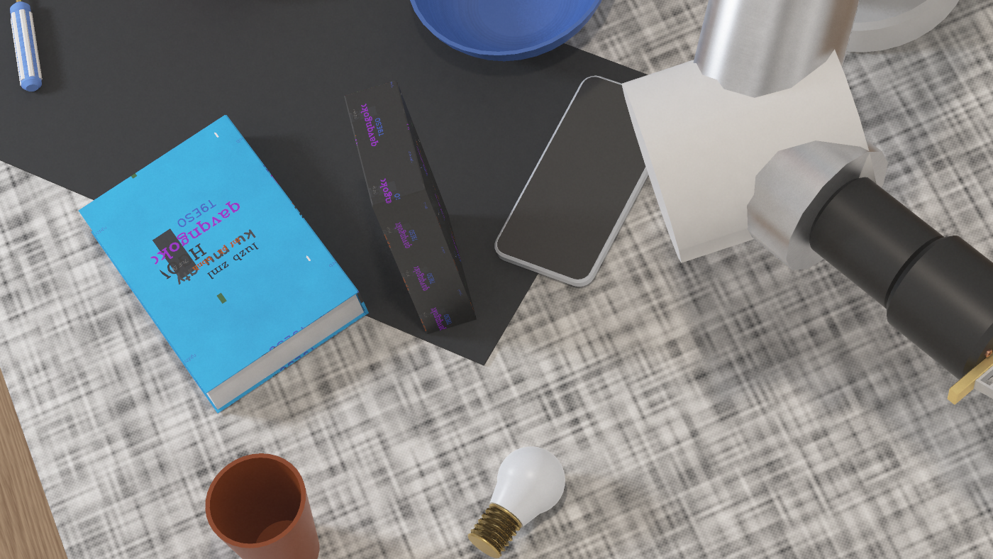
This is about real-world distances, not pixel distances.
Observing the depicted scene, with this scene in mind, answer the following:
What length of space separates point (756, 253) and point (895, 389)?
13.8 centimetres

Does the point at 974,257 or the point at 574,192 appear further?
the point at 574,192

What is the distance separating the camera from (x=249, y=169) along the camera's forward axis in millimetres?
2120

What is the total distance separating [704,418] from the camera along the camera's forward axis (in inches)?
78.99

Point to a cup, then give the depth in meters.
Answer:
(262, 509), 2.006 meters

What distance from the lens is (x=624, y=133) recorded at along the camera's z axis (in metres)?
2.11

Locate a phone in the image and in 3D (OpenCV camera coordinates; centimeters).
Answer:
[577,189], at (5.5, -6.1, 209.3)

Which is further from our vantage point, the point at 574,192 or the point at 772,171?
the point at 574,192

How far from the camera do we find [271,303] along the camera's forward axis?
81.33 inches

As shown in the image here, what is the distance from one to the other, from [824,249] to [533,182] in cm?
39.3

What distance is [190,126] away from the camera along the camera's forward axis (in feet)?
7.16

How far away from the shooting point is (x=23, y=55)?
222.0 cm

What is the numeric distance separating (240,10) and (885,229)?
0.66m

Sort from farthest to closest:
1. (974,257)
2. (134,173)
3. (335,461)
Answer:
1. (134,173)
2. (335,461)
3. (974,257)

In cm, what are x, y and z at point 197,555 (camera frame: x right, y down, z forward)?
(-19.6, 18.1, 202.4)

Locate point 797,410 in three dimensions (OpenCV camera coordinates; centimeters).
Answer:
(19.5, 8.5, 199.7)

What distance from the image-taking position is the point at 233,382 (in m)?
2.06

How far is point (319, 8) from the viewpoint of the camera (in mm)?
2212

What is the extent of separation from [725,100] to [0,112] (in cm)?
67.8
